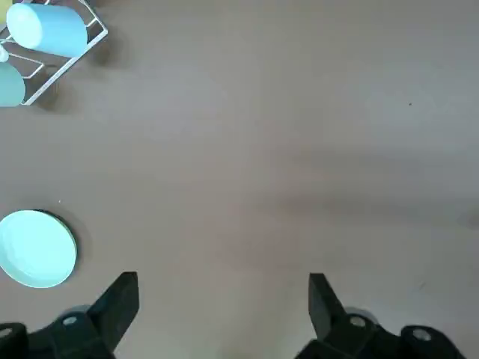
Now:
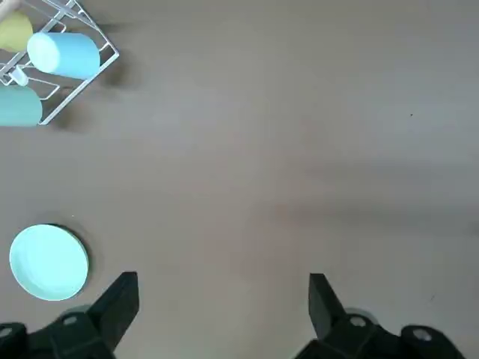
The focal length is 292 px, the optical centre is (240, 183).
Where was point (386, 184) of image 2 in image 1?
[383, 175]
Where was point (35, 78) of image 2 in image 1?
[16, 55]
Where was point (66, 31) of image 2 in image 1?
[50, 3]
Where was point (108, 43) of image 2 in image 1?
[95, 19]
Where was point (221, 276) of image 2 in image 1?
[213, 265]
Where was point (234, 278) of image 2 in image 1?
[226, 267]
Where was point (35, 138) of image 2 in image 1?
[18, 120]
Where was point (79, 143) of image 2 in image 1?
[66, 125]
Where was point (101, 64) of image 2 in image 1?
[89, 41]
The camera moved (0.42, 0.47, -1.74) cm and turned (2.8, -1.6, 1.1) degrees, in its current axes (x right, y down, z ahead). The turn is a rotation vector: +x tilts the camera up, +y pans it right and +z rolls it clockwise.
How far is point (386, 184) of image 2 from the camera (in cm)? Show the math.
In image 1: (383, 175)
Lens distortion: small
Corrected for the turn = (383, 175) rotated by (-2.8, 1.6, -1.1) degrees = (393, 186)
Shift in x = 393 - 386 = 7 px, too small to triangulate
Depth ≈ 60.1 cm
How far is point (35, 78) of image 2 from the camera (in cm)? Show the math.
In image 1: (16, 55)
Lens distortion: small
Corrected for the turn = (16, 55) rotated by (-2.8, 1.6, -1.1) degrees = (31, 78)
Shift in x = 31 - 35 = -4 px, too small to triangulate
Depth ≈ 59.3 cm
